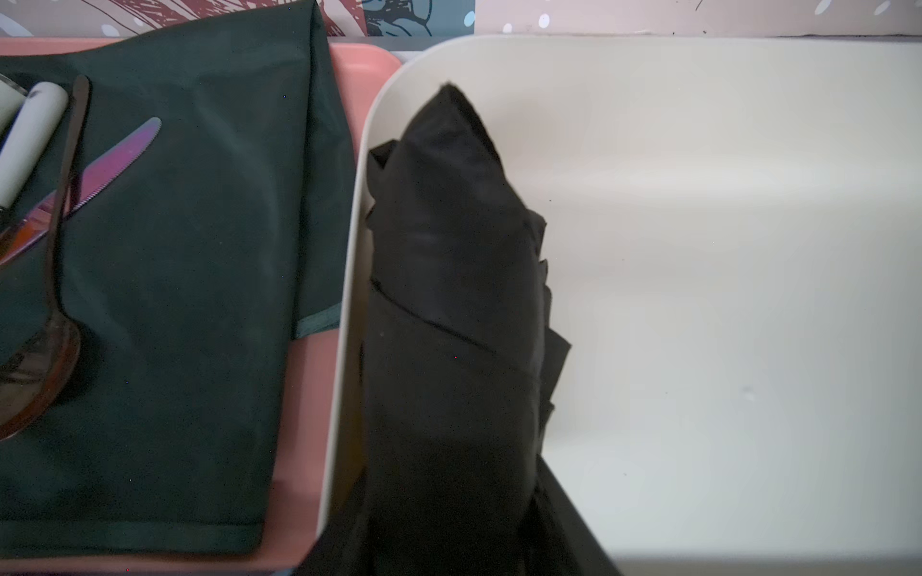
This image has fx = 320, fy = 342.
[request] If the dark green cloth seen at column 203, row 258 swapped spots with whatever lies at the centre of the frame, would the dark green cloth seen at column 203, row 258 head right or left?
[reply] Right
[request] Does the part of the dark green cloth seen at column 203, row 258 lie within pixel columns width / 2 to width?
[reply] No
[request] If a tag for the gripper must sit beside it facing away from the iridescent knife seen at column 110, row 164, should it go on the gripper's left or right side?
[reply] Right
